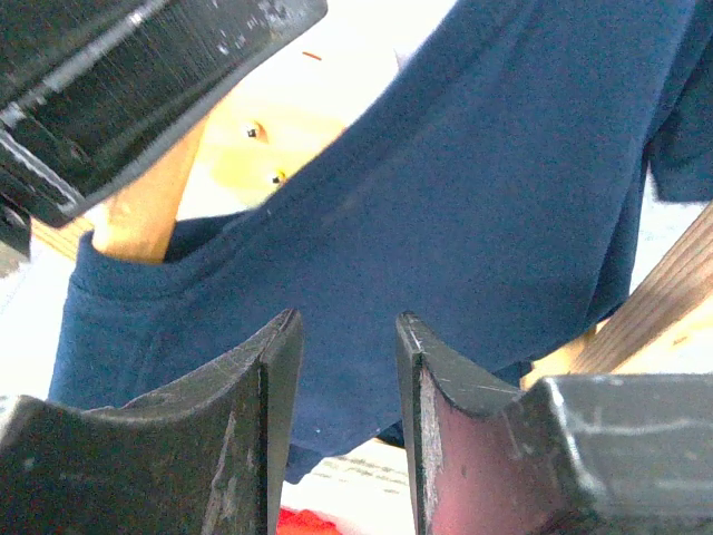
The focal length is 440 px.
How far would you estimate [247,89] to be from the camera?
0.416 m

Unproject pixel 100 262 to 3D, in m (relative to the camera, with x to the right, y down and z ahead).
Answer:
(-0.083, -0.001, 0.136)

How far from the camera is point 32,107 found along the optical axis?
8.2 cm

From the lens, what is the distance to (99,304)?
14.2 cm

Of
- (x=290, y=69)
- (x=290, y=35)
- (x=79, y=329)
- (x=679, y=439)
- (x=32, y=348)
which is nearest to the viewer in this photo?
(x=679, y=439)

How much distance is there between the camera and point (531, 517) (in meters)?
0.040

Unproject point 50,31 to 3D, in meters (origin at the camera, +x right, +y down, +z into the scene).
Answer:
(-0.059, -0.044, 0.081)

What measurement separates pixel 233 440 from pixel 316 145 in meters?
0.414

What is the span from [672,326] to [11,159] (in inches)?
10.53

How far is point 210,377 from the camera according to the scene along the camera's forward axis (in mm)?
88

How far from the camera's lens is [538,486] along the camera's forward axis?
0.125 ft

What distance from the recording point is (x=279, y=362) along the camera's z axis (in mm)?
110

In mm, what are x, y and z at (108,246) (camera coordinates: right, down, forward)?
(-80, -5, 136)

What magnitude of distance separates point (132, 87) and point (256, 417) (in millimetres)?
74

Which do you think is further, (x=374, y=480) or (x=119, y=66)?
(x=374, y=480)

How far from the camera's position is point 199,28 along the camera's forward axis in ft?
0.311

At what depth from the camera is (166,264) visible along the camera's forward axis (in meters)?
0.146

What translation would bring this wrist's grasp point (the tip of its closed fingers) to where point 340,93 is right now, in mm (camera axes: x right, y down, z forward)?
(-22, -189, 290)

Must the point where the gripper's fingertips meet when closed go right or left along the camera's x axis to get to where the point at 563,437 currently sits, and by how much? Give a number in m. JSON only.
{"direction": "right", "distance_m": 0.018}

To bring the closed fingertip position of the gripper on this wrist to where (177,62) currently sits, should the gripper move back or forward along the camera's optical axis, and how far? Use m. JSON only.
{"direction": "back", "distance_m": 0.054}

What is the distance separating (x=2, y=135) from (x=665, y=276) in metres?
0.278

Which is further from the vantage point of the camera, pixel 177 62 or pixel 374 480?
pixel 374 480

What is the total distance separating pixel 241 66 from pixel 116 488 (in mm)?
91

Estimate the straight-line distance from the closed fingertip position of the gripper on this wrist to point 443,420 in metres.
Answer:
0.086

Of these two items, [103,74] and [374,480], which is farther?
[374,480]

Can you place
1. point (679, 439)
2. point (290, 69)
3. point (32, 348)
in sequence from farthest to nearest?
1. point (32, 348)
2. point (290, 69)
3. point (679, 439)

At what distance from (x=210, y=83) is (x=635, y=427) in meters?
0.104
